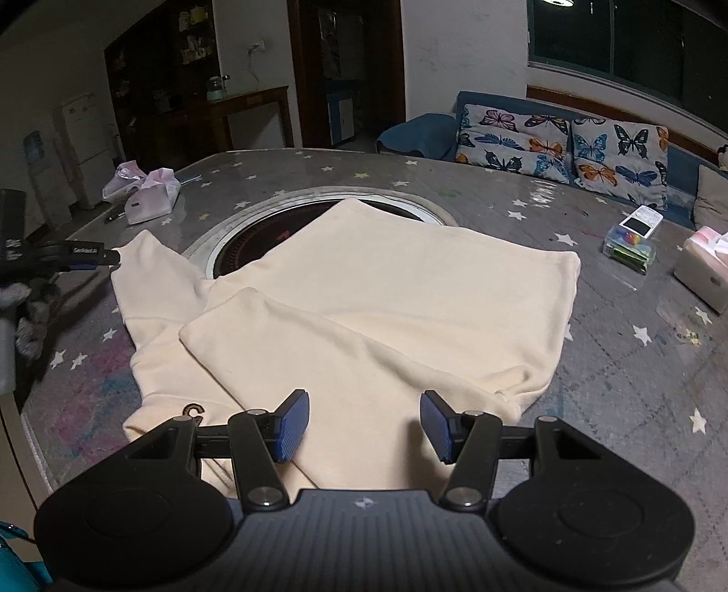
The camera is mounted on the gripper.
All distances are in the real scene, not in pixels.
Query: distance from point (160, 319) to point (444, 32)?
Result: 2.23 m.
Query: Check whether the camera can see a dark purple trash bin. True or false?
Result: False.
